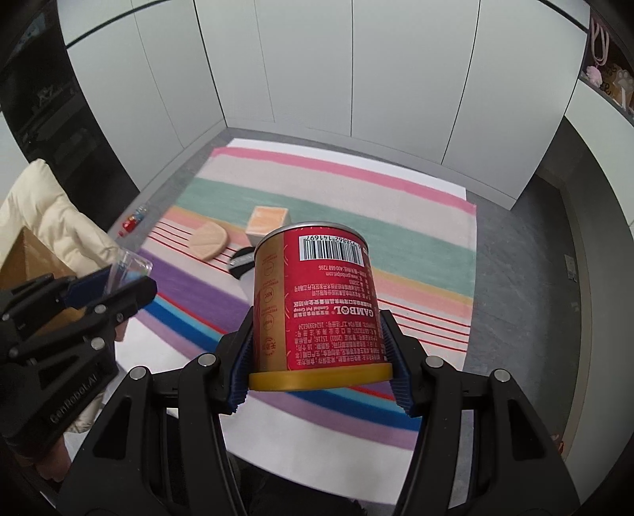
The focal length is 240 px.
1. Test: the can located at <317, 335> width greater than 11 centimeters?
No.
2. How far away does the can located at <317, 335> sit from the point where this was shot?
3.0 inches.
